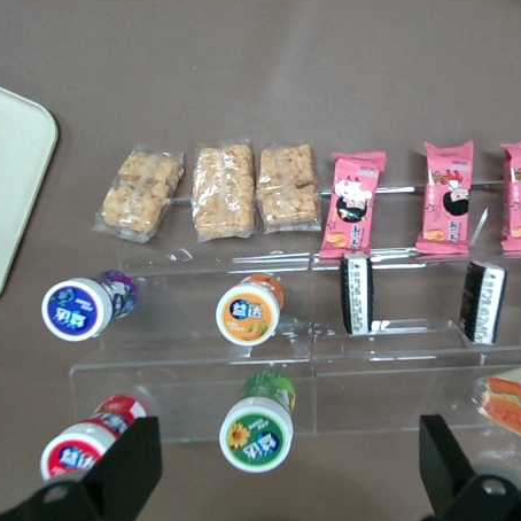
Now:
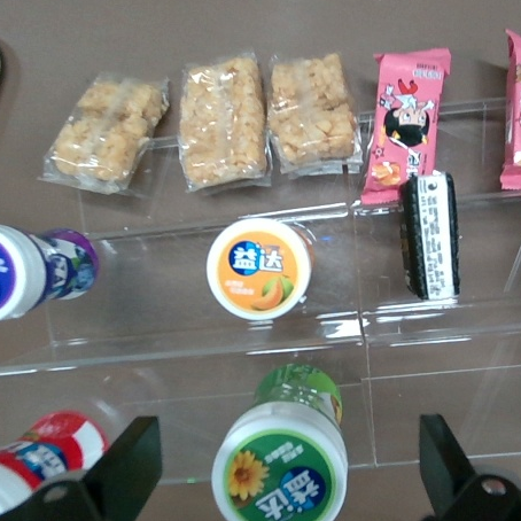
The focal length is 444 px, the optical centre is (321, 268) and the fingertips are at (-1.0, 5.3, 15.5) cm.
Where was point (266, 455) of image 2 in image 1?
[249, 425]
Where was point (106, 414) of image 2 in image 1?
[147, 397]
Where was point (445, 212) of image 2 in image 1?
[365, 282]
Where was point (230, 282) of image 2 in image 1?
[229, 323]
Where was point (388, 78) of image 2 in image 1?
[340, 174]
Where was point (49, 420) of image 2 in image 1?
[114, 400]
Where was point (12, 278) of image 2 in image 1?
[95, 314]
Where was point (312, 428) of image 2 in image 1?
[274, 412]
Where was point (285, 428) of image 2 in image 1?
[259, 411]
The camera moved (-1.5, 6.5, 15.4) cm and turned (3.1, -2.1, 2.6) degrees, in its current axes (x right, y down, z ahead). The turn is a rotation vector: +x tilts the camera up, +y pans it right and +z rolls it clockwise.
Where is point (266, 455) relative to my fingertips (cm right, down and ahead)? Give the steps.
Same point in image 1: (249, 425)
Lens distortion: small
With the camera's turn undone = (249, 425) rotated by (-3.1, 2.1, -2.6) degrees = (272, 455)
Disparity in x = 272 - 266 = 6 px, too small to triangulate
Depth by eye: about 17.5 cm
Right of the camera = (x - centre x) * depth / focal length = (266 - 321) * 17.5 / 444 = -2.2 cm
Down from the camera = (y - centre y) * depth / focal length = (455 - 268) * 17.5 / 444 = 7.4 cm
Offset = (right, down, depth) - fingertips = (-2.2, 7.4, 17.5) - (-1.0, 5.3, 15.5) = (-1.2, 2.1, 2.0) cm
Between the fingers? no
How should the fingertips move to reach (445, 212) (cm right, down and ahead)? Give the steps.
Same point in image 1: (365, 282)
Lens distortion: small
With the camera's turn undone = (365, 282) rotated by (-3.1, 2.1, -2.6) degrees = (383, 304)
Disparity in y = 304 - 212 = 92 px
Pixels from centre = 304 - 268 = 36 px
Depth = (focal length * move down - pixels from centre * move ahead) / disparity = (444 * 6.5 - 36 * 15.4) / 92 = (2886 - 554.4) / 92 = 2331.6 / 92 = 25.3 cm
Right of the camera = (x - centre x) * depth / focal length = (445 - 321) * 25.3 / 444 = 7.1 cm
Down from the camera = (y - centre y) * depth / focal length = (212 - 268) * 25.3 / 444 = -3.2 cm
Offset = (right, down, depth) - fingertips = (7.1, -3.2, 25.3) - (-1.0, 5.3, 15.5) = (8.1, -8.5, 9.8) cm
Between the fingers? no
